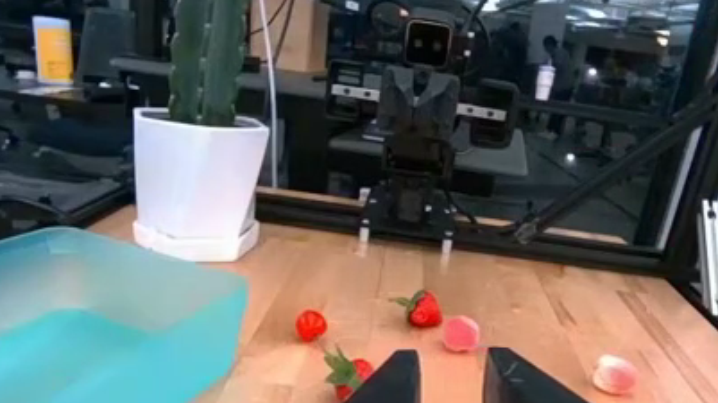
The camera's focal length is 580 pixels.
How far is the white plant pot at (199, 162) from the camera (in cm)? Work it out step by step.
True size: about 11.6 cm
Edges: (136, 180), (253, 192)
Apparent size = sqrt((253 - 136)^2 + (192 - 180)^2) = 118 px
Distance from the camera = focal length * true size / apparent size = 580 * 11.6 / 118 = 57.0 cm
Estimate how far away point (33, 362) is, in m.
0.401
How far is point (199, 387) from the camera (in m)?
0.393
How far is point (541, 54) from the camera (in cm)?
343.9
